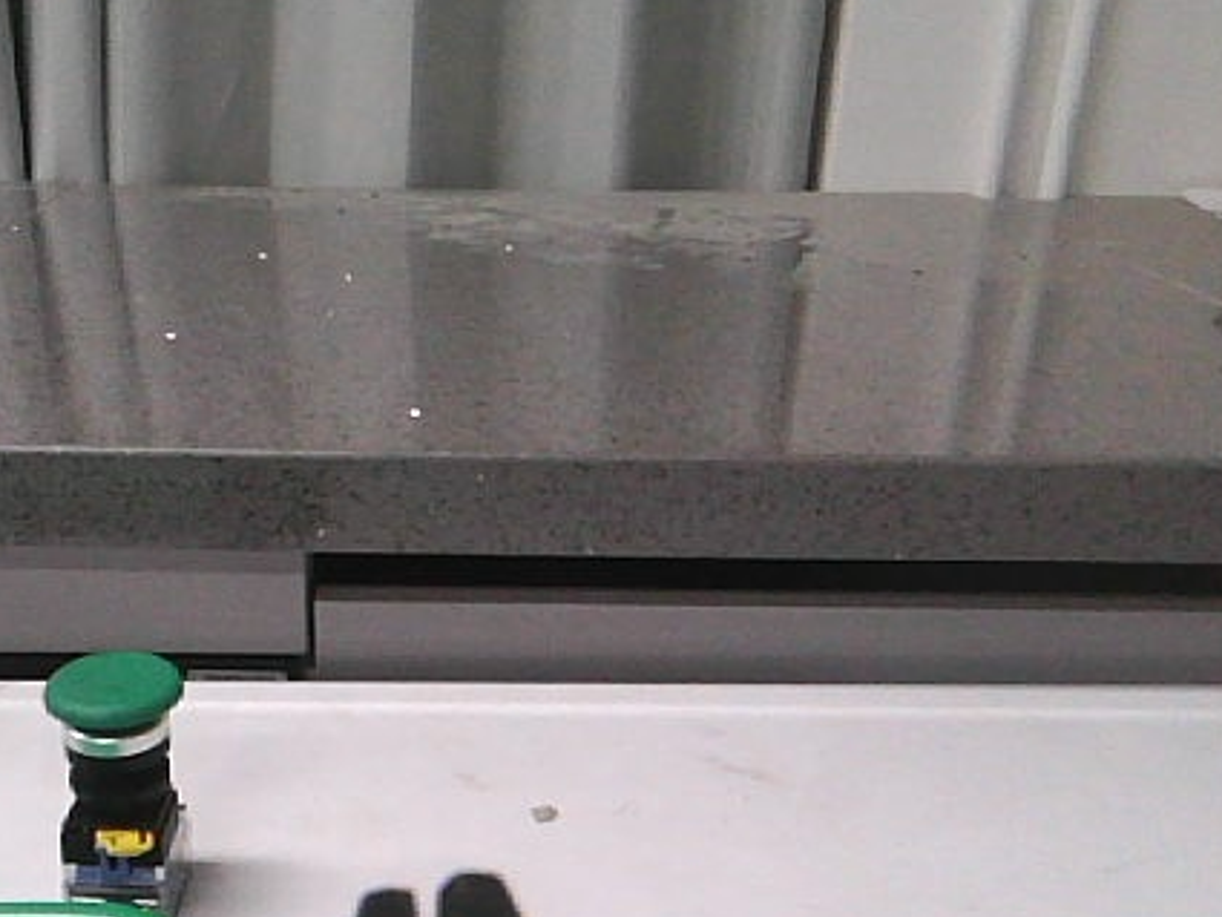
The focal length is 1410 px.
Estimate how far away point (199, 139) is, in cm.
109.0
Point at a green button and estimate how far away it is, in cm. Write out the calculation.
Location: (99, 694)
Endpoints: (47, 692), (179, 692)
Size in pixels = 179 − 47 = 132 px
Physical size ≈ 3.6 cm
Distance = focal length × physical size / size in pixels = 1410 × 3.6 / 132 = 38.5 cm
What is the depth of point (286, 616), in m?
0.56
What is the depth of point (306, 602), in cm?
55.6
